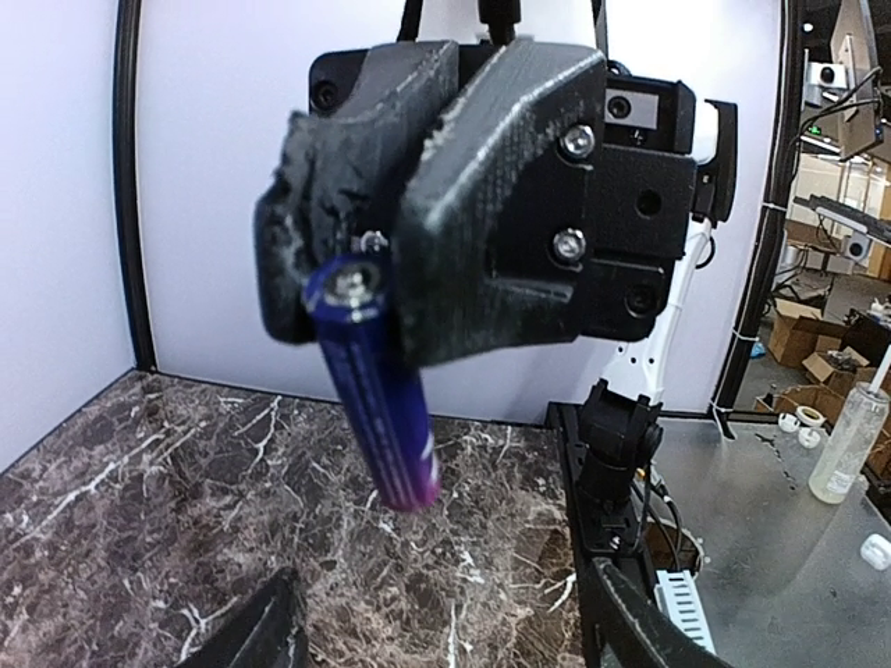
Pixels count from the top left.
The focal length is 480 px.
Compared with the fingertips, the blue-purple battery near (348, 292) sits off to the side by 1.0 centimetres to the left.
